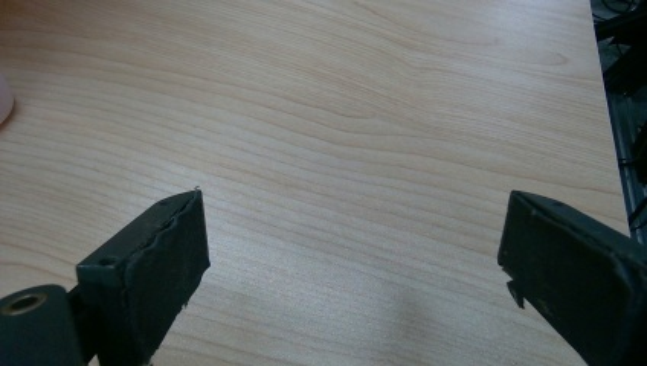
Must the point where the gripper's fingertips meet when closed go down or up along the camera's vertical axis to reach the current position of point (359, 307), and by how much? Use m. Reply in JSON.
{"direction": "down", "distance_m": 0.045}

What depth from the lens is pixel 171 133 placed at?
172 millimetres

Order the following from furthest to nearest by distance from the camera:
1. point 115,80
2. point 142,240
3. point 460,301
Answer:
point 115,80
point 460,301
point 142,240

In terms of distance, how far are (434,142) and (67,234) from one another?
18.1cm

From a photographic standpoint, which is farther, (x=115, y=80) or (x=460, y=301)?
(x=115, y=80)

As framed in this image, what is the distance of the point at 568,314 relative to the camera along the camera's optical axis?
0.231 feet

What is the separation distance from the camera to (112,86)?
7.28 inches

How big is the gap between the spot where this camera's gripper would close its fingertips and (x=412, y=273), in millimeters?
55

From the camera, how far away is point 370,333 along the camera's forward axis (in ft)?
0.432

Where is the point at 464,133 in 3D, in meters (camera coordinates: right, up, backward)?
(0.079, 0.027, -0.185)

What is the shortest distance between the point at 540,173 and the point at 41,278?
0.237 meters

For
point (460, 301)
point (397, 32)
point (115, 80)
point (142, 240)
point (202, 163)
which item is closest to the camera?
point (142, 240)

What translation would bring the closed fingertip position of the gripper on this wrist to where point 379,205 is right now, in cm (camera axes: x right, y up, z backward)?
(1.8, -0.4, -4.7)

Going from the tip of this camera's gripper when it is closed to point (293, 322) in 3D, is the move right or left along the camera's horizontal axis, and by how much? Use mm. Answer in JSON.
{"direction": "left", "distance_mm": 20}

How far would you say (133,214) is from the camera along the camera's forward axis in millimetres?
149

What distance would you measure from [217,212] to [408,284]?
0.298ft

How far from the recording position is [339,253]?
0.147 meters

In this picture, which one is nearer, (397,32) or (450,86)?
(450,86)

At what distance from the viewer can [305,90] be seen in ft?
0.632

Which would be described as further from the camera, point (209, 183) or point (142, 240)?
point (209, 183)

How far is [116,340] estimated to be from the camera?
6.0cm

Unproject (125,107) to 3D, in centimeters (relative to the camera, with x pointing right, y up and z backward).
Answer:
(-10.7, 4.1, -17.8)

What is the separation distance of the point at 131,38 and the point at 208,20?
4.8 cm

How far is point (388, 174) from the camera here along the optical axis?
16.8 cm

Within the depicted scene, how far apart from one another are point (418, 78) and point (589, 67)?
120 millimetres

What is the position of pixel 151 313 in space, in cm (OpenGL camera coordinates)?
(-3.4, -2.6, -6.6)

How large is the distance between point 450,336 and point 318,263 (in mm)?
61
